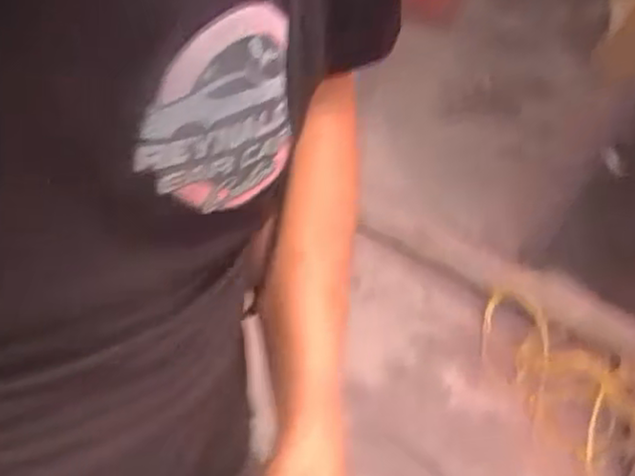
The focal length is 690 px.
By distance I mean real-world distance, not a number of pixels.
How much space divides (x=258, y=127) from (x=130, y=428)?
14.8 cm

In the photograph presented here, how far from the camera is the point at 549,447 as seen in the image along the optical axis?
1.546 meters

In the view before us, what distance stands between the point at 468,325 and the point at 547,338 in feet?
0.618

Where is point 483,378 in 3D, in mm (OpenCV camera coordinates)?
(391, 342, 1678)

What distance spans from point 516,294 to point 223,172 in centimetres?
165.6

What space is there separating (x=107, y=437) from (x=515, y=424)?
4.739ft

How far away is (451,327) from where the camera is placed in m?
1.790

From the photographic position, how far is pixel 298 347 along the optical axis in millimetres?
407

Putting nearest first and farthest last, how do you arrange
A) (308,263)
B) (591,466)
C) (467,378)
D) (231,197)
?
(231,197) < (308,263) < (591,466) < (467,378)

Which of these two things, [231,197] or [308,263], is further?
[308,263]

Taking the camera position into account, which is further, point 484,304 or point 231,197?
point 484,304

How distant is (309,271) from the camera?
424 millimetres

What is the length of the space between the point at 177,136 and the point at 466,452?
4.810 ft

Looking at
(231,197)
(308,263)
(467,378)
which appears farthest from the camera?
(467,378)

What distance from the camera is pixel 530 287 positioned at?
1834 millimetres

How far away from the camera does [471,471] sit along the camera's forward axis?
151.8cm

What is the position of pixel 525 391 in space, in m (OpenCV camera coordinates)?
(0.480, 0.363, 1.647)

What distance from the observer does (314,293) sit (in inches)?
16.51

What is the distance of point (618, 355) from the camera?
1713 millimetres

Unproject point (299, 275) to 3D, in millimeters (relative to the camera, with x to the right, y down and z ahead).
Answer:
(-12, 24, 422)

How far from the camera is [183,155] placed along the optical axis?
23.9 centimetres
